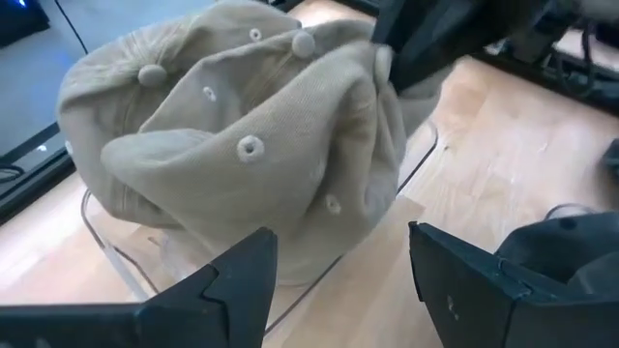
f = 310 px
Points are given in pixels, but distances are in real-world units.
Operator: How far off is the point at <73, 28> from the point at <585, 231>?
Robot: 254.4 centimeters
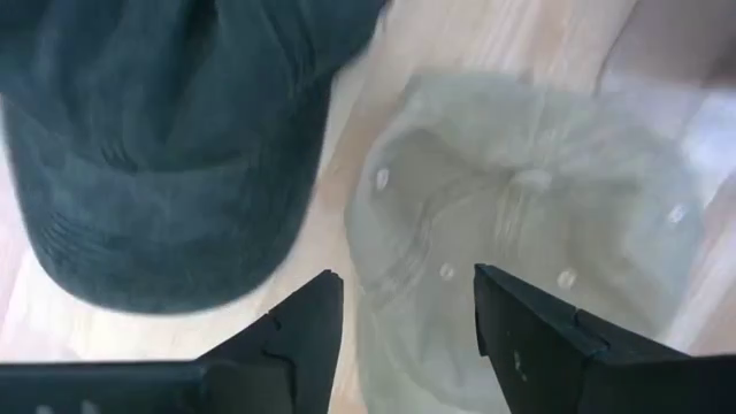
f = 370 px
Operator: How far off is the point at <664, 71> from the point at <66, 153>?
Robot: 33.8 centimeters
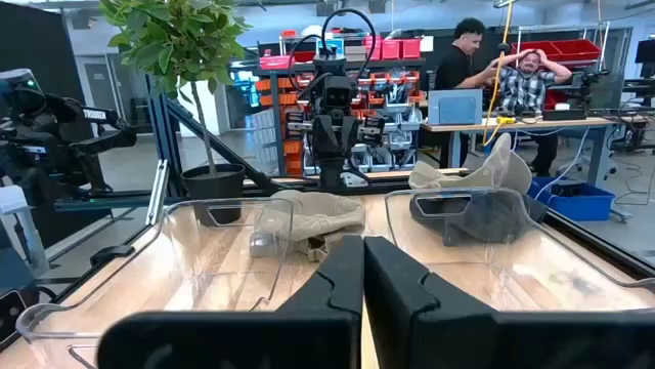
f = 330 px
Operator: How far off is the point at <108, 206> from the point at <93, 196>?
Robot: 5.5 centimeters
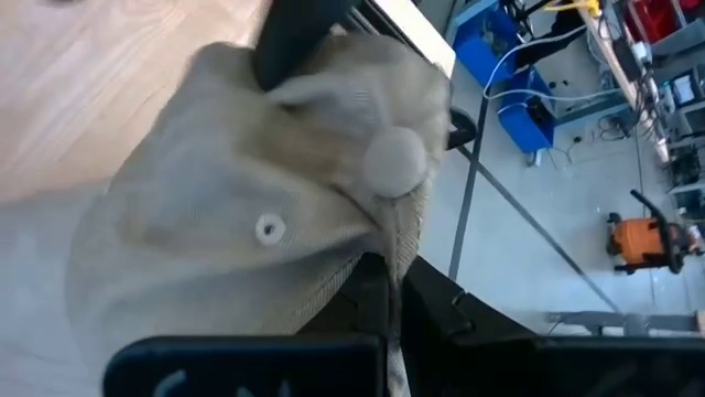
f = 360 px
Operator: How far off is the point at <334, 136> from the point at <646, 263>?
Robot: 454.7 centimeters
